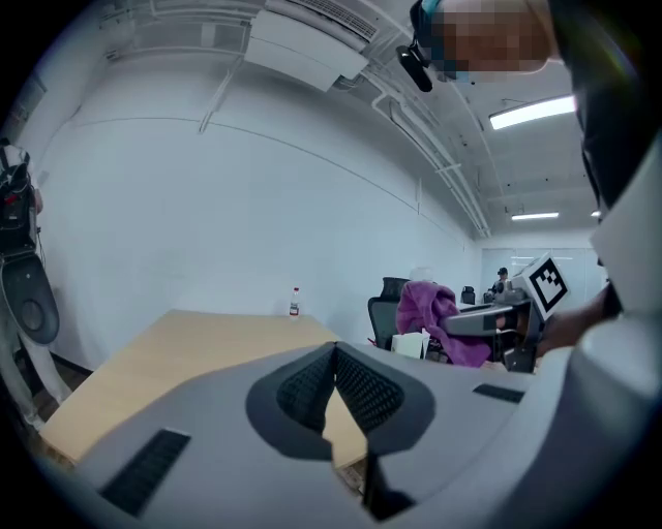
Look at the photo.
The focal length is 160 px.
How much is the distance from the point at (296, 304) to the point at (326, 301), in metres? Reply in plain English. The real-world distance between the point at (296, 304) and the point at (326, 301) is approximately 0.32 metres.
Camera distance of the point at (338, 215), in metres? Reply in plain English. Measured from the camera, the point at (338, 215) is 1.37 metres away.
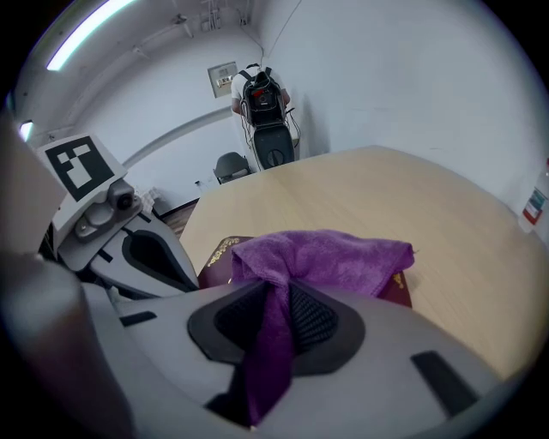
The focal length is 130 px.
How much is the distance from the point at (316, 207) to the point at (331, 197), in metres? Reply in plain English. The real-world distance between the point at (316, 207) and the point at (331, 197) is approximately 0.05 metres.
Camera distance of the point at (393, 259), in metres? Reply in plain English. Measured from the camera, the point at (393, 259) is 0.10 metres away.
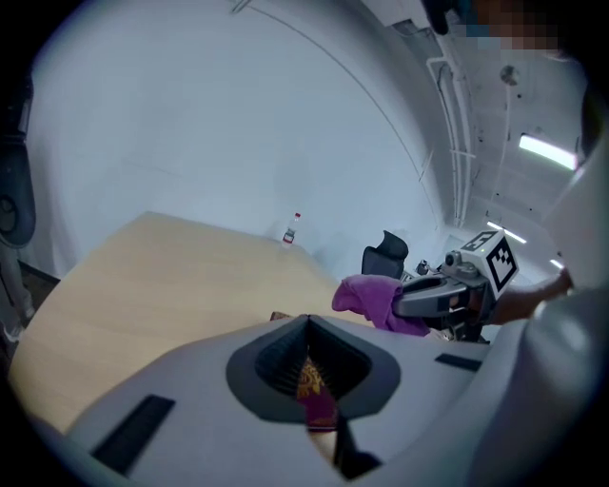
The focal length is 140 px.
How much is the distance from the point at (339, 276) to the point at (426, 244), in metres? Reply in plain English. The real-world distance between the point at (339, 276) and the point at (426, 244) is approximately 2.81 metres.
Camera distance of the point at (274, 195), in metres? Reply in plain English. Measured from the camera, the point at (274, 195) is 0.88 metres away.
